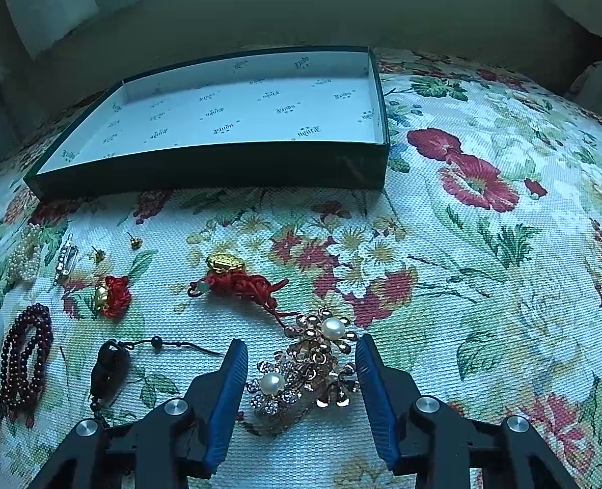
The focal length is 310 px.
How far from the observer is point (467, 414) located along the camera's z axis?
108 mm

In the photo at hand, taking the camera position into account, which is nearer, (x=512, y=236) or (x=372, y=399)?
(x=372, y=399)

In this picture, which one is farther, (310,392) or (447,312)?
(447,312)

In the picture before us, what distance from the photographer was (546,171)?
0.205 meters

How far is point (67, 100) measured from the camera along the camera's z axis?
0.549 meters

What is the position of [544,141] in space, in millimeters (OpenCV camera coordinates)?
(246, -111, 234)

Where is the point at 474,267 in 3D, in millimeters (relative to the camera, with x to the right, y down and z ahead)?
(97, 11, 155)

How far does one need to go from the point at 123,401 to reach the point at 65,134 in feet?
1.028

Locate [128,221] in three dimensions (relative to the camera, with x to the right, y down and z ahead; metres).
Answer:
(-0.126, -0.019, 0.204)

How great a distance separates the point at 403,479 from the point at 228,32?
0.670 metres

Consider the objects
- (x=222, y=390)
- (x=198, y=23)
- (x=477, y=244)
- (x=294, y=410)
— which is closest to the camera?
(x=222, y=390)

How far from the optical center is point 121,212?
0.211 m

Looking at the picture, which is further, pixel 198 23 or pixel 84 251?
pixel 198 23

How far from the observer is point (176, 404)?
72 mm

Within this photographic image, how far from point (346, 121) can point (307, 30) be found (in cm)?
39.3

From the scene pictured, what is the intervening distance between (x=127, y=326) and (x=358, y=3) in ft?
2.011

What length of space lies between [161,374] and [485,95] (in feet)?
1.350

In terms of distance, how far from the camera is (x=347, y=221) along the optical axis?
0.599 ft

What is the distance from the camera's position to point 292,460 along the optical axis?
0.343 feet

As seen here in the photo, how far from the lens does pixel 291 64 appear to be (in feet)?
1.061

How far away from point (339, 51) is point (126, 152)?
253 mm

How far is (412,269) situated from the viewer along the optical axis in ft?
0.519

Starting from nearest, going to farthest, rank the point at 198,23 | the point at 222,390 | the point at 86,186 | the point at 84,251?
the point at 222,390
the point at 84,251
the point at 86,186
the point at 198,23
